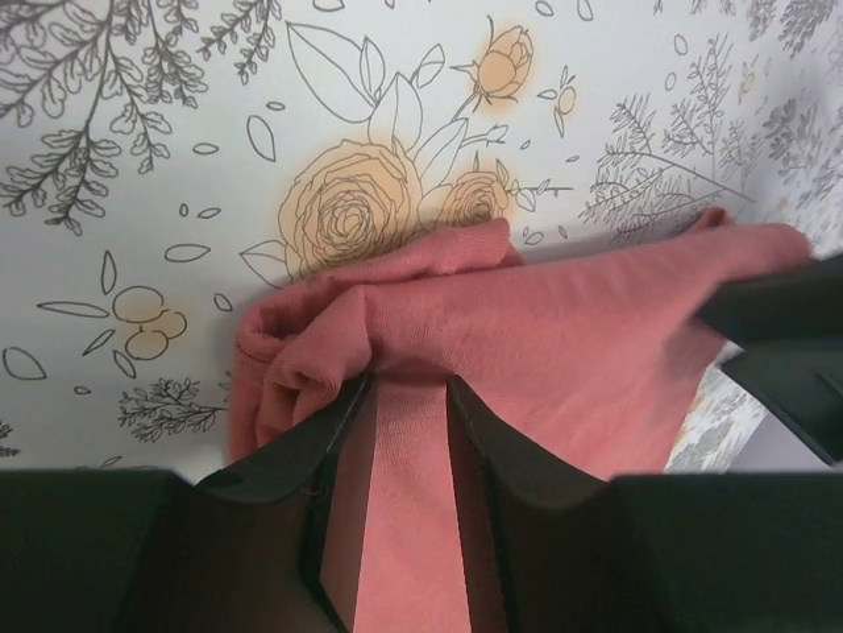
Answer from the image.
So is the cloth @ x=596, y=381 left of the fingers, or right of them? right
How far to go forward till I'm level with the cloth? Round it. Write numbers in words. three centimetres
